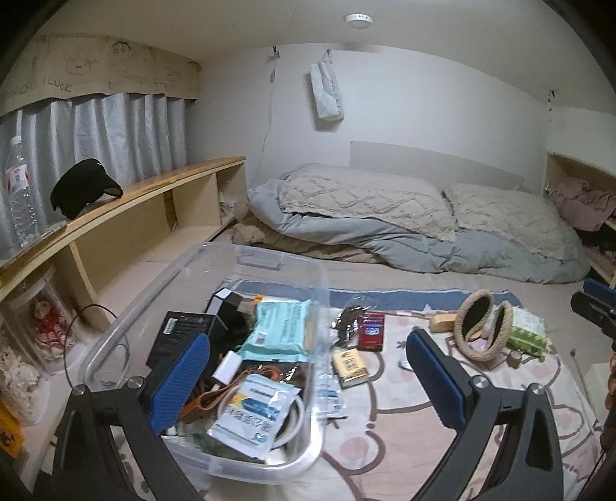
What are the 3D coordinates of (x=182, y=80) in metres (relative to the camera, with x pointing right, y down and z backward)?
(-0.635, -0.944, -0.815)

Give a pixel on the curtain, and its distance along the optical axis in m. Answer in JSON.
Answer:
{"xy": [127, 139], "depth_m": 0.639}

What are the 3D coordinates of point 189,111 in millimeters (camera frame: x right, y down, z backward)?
(-676, -886, -1045)

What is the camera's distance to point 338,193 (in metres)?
0.84

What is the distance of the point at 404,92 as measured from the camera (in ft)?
2.92

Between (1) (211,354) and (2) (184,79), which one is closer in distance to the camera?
(1) (211,354)

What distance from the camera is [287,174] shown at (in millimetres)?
1082

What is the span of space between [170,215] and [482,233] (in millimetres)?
1364

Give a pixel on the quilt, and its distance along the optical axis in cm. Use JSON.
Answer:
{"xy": [366, 200], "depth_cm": 82.6}

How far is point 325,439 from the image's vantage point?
0.999 feet

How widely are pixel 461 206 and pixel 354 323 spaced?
74.8 cm

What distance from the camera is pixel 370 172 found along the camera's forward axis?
1011 mm

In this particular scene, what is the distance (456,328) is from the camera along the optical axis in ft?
1.50

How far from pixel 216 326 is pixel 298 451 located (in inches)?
8.08

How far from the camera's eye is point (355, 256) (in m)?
0.83

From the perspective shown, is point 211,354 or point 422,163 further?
point 422,163

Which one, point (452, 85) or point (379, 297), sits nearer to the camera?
point (379, 297)

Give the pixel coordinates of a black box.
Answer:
(181, 332)

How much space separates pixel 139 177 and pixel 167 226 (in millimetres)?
274

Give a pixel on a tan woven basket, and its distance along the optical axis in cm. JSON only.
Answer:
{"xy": [462, 338], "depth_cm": 44.4}

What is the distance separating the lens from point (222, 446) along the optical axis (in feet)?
0.62

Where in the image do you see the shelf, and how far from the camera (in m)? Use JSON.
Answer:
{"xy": [154, 193], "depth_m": 0.554}

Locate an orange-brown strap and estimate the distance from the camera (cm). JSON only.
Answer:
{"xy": [204, 399], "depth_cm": 21.3}
